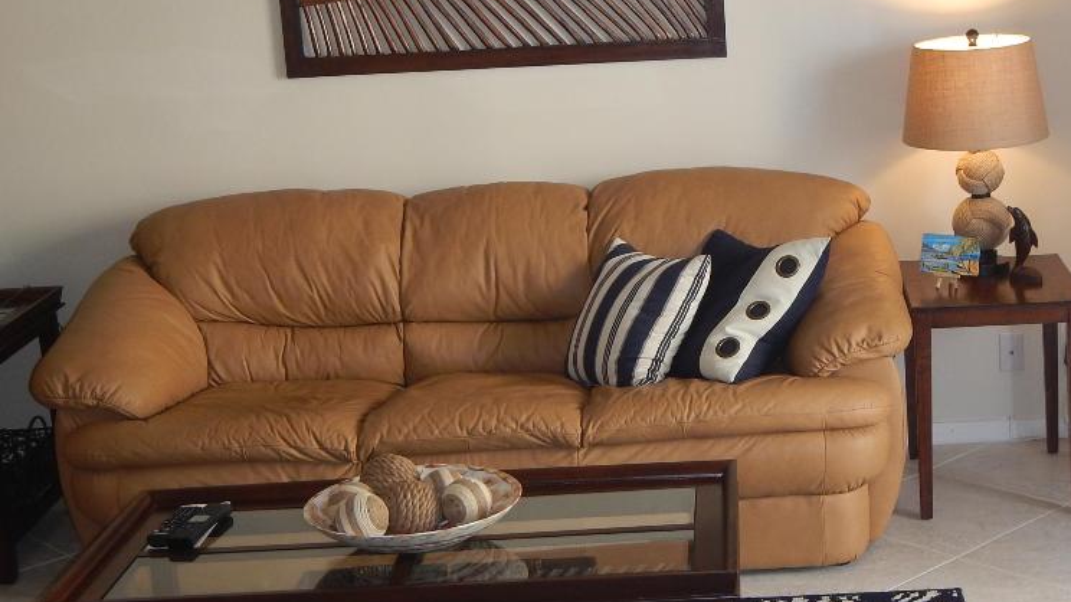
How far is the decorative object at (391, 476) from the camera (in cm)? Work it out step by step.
Edges: (360, 474), (417, 474)
Actual span ≈ 11.3 cm
Span in the image = 417 − 360 = 57 px
Focal length ≈ 1830 px
Distance = focal length × actual span / span in the image = 1830 × 11.3 / 57 = 362.8 cm
